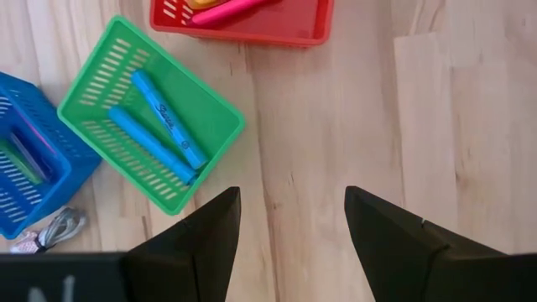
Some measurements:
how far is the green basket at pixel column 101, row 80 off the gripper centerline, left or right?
Approximately 0.175 metres to the left.
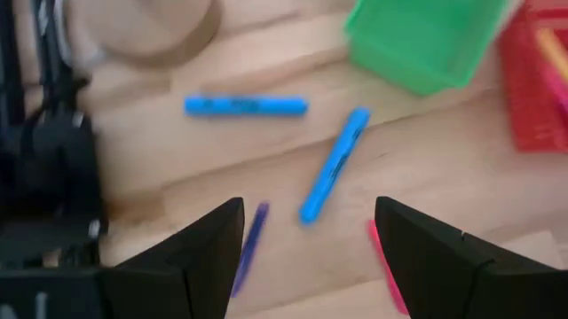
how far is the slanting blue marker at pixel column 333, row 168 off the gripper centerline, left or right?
Approximately 0.033 metres to the right.
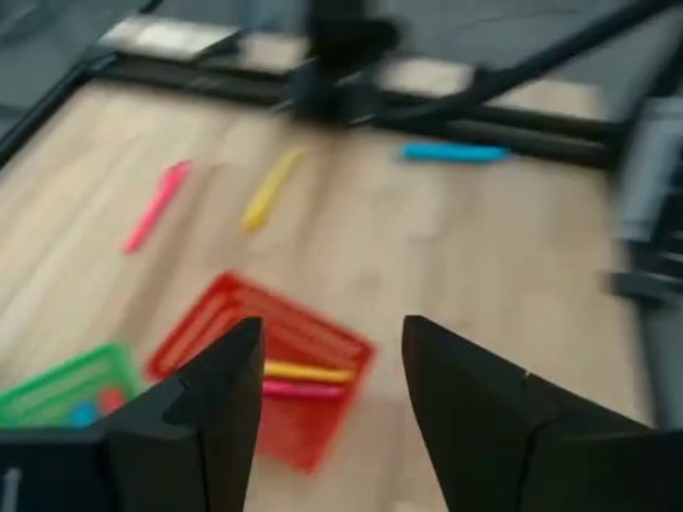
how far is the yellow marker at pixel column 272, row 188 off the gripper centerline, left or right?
Approximately 0.038 metres to the left.
